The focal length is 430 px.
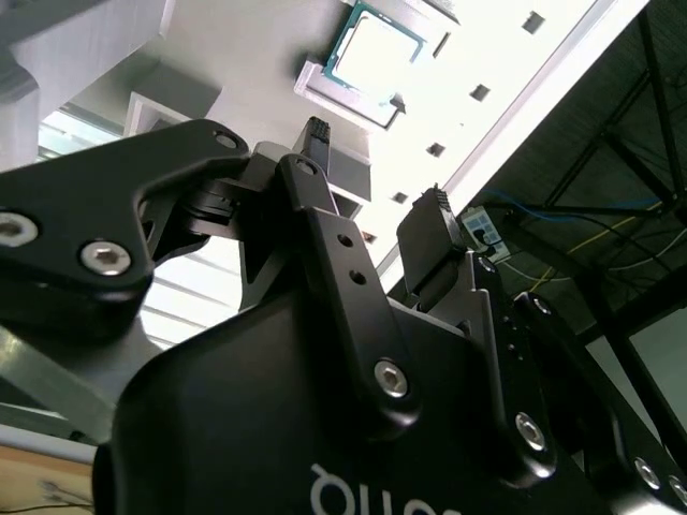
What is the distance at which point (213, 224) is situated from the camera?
0.107m

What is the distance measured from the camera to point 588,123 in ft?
3.630

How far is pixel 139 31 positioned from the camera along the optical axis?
0.179 metres

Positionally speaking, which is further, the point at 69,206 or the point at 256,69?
the point at 256,69

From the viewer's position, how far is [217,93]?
8.94 inches

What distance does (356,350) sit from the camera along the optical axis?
0.228 feet

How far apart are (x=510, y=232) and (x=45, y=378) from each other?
1.392 metres

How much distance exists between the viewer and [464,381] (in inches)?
3.43

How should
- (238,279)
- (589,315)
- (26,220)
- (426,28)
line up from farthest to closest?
(589,315) > (238,279) > (426,28) > (26,220)

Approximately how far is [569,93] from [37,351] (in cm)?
124.3

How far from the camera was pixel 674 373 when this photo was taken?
1.098 metres

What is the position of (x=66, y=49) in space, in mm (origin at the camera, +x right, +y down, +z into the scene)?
(-83, -62, 126)

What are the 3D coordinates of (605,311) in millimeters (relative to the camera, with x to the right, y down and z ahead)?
(767, 161, 1221)

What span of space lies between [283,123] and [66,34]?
128 millimetres

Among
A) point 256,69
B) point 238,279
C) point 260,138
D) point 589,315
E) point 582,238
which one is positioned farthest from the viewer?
point 589,315

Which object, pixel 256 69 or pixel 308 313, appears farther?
pixel 256 69

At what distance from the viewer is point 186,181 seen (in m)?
0.092

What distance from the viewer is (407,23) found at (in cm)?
19.6

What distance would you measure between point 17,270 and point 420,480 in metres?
0.065

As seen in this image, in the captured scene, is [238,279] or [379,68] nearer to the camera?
[379,68]

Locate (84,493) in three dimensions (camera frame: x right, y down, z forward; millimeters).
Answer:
(-596, 550, 974)

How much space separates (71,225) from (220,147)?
0.153 ft

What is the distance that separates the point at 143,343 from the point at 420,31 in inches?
7.45
